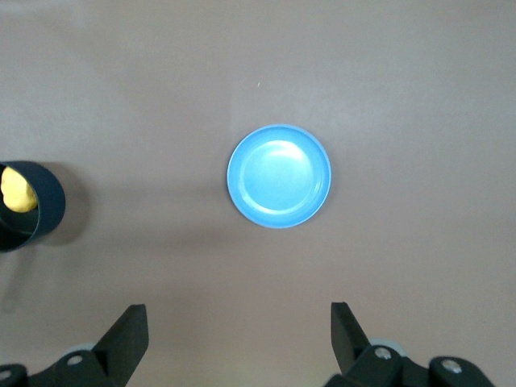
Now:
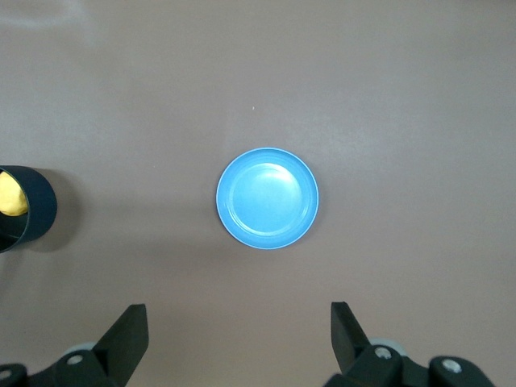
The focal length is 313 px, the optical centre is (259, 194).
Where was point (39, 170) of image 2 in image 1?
[43, 164]
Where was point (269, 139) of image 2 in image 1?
[277, 116]
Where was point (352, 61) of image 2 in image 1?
[358, 28]
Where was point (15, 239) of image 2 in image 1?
[28, 235]
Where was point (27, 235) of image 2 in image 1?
[39, 230]
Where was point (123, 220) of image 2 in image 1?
[134, 208]
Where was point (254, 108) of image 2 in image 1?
[259, 84]
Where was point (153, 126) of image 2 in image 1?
[156, 111]
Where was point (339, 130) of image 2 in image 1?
[348, 102]
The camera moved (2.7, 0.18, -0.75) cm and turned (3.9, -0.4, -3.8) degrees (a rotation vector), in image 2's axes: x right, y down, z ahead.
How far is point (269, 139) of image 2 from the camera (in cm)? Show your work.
Same point in image 1: (277, 116)
Lens distortion: small
With the camera's turn undone = (277, 116) rotated by (-3.9, 0.4, 3.8) degrees = (283, 140)
Parallax in x = 283 − 269 = 14 px
Pixels from centre = 283 − 259 = 24 px
Depth = (focal length × move right − pixels from centre × move ahead) ÷ parallax = (313 × 2.7 − 24 × (-0.75)) ÷ 14 = (845.1 − (-18)) ÷ 14 = 863.1 ÷ 14 = 61.6 cm
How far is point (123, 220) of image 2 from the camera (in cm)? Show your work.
Same point in image 1: (134, 208)
Lens distortion: small
With the camera's turn undone = (134, 208) rotated by (-3.9, 0.4, 3.8) degrees = (135, 221)
Parallax in x = 135 − 123 = 12 px
Pixels from centre = 135 − 259 = -124 px
Depth = (focal length × move right − pixels from centre × move ahead) ÷ parallax = (313 × 2.7 − (-124) × (-0.75)) ÷ 12 = (845.1 − 93) ÷ 12 = 752.1 ÷ 12 = 62.7 cm
